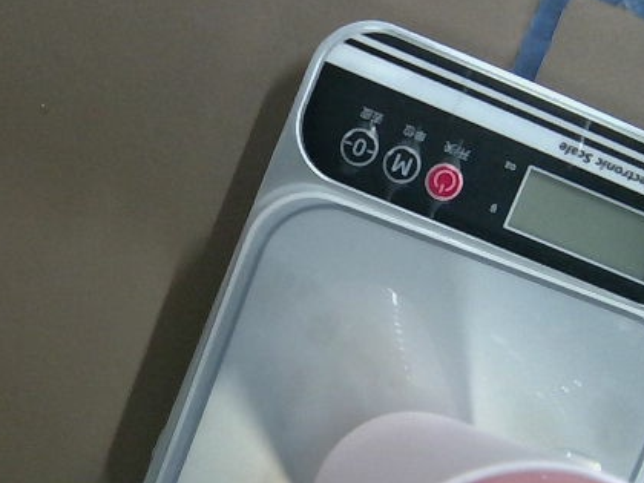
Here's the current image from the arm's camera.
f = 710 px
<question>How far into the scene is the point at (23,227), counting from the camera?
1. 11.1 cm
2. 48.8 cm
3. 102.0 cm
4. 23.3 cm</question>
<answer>4.</answer>
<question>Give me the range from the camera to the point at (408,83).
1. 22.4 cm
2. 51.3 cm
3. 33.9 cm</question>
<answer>1.</answer>
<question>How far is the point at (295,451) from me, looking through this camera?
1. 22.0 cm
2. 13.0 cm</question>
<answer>1.</answer>
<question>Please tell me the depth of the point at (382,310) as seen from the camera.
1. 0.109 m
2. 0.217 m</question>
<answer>2.</answer>
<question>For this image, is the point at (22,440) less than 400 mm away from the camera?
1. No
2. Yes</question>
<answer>2.</answer>
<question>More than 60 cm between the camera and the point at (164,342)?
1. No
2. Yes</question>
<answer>1.</answer>
